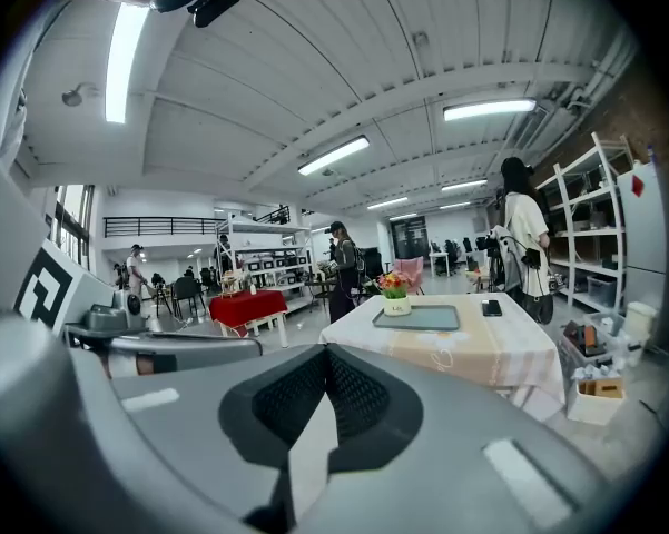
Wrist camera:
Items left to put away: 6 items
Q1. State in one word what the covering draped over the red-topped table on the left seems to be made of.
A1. fabric

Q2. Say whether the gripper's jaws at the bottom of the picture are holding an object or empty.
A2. empty

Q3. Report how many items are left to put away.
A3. There are 6 items left to put away.

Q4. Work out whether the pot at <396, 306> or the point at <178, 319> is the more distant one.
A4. The point at <178, 319>.

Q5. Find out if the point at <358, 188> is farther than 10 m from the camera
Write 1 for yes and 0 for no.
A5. 0

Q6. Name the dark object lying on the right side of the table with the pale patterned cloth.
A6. a phone

